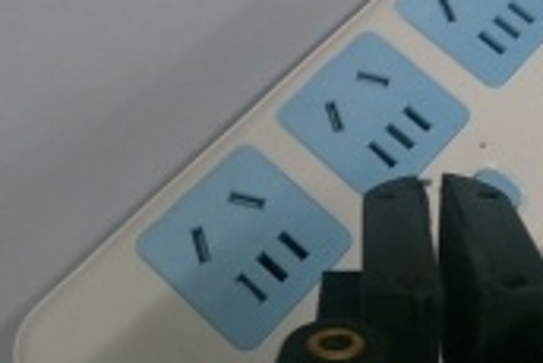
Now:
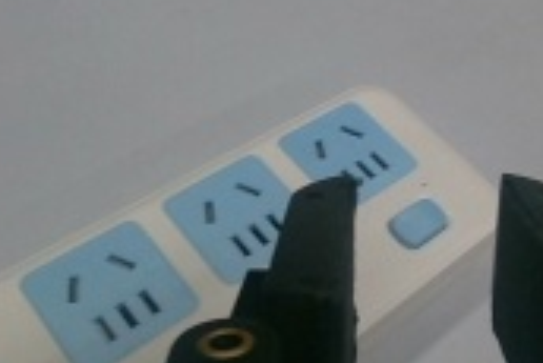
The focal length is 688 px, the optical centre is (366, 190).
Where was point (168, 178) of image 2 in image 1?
[255, 65]
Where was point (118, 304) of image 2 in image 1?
[257, 255]
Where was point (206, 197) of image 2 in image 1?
[326, 97]
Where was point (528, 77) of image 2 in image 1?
out of view
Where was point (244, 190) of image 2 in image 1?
[369, 80]
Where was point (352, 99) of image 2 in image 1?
out of view
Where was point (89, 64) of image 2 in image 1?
out of view
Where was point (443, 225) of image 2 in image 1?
out of view
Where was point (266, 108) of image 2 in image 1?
out of view
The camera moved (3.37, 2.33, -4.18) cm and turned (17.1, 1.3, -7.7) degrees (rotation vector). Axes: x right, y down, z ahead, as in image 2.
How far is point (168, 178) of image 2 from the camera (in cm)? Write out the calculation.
In image 1: (255, 65)
Lens distortion: small
Corrected for the turn = (255, 65) rotated by (-17.1, -1.3, 7.7) degrees = (244, 257)
Disparity in y = 257 − 178 = 79 px
Pixels from centre = 257 − 190 = 67 px
Depth = (focal length × move down − pixels from centre × move ahead) ÷ disparity = (688 × 2.33 − 67 × (-4.18)) ÷ 79 = (1603.04 − (-280.06)) ÷ 79 = 1883.1 ÷ 79 = 23.8 cm
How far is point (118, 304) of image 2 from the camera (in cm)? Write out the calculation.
In image 1: (257, 255)
Lens distortion: small
Corrected for the turn = (257, 255) rotated by (-17.1, -1.3, 7.7) degrees = (209, 457)
Disparity in y = 457 − 304 = 153 px
Pixels from centre = 457 − 190 = 267 px
Depth = (focal length × move down − pixels from centre × move ahead) ÷ disparity = (688 × 2.33 − 267 × (-4.18)) ÷ 153 = (1603.04 − (-1116.06)) ÷ 153 = 2719.1 ÷ 153 = 17.8 cm
